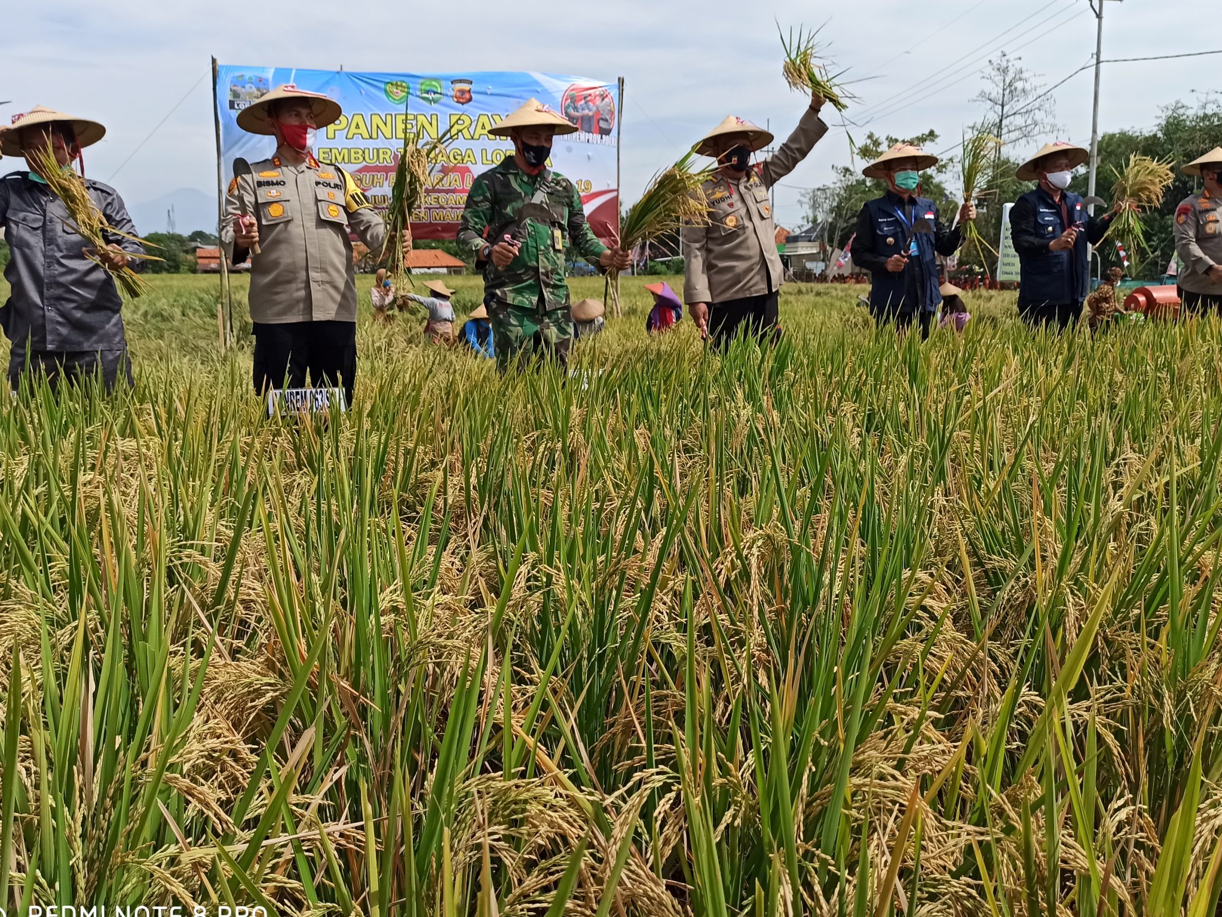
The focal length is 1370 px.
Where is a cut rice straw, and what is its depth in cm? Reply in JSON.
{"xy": [91, 223], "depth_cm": 483.4}
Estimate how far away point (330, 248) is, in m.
5.224
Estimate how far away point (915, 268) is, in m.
7.154
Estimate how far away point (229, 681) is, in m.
2.437
